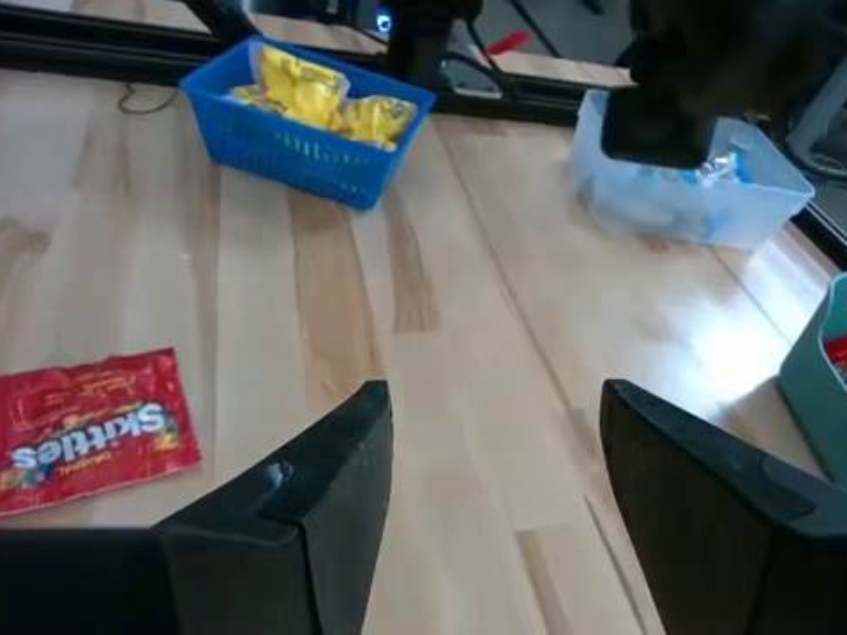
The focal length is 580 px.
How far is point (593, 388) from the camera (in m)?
0.35
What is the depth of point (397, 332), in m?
0.34
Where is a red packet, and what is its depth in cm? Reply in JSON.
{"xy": [78, 431], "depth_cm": 24.6}
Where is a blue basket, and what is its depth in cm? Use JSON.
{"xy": [258, 141], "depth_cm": 38.9}
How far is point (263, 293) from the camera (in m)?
0.34
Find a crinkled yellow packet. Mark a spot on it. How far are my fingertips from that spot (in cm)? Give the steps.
Where the fingertips would meet: pixel (514, 412), depth ≈ 10.9 cm
Crinkled yellow packet: pixel (302, 85), depth ≈ 39.2 cm
Forward = object depth - fingertip depth = 39.2 - 10.9 = 28.3 cm
Right of the fingertips ≈ -11.7 cm
Down from the fingertips ≈ -17.5 cm
Distance = √(forward² + right² + down²) = √(28.3² + (-11.7)² + (-17.5)²) = 35.3 cm
